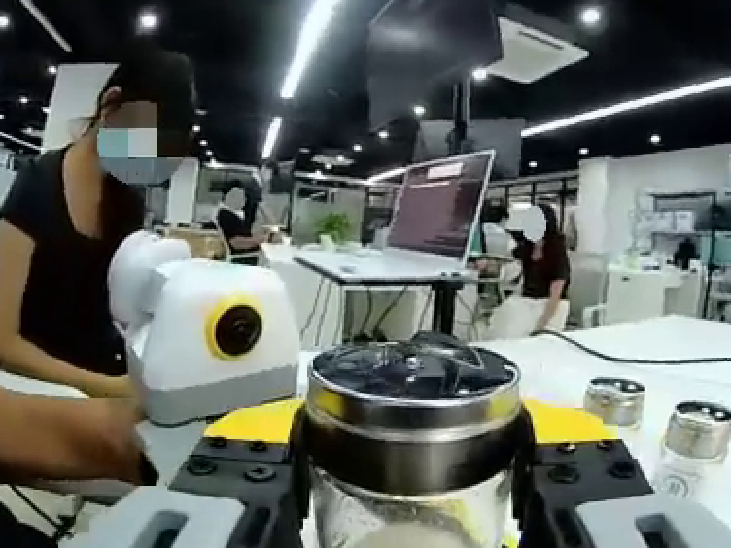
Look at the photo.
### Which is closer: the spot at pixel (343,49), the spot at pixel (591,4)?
spot at pixel (591,4)

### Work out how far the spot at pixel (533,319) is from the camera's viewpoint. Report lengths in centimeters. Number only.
212

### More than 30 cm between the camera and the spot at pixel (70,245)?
Yes.

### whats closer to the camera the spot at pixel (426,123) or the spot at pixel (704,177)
spot at pixel (426,123)

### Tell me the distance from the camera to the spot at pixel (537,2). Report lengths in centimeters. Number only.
245

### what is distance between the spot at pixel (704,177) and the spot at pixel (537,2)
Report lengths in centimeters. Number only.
344

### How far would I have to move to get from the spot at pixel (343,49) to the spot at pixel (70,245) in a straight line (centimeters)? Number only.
389

